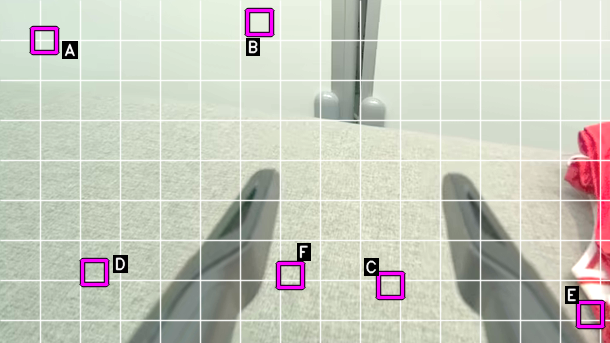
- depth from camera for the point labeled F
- 0.200 metres
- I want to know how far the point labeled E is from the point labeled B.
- 0.530 metres
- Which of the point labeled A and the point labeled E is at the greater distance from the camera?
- the point labeled A
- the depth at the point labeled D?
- 0.206 metres
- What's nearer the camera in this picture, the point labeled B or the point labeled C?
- the point labeled C
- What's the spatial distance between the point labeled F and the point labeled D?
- 0.090 metres
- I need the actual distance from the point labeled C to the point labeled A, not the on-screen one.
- 0.747 metres
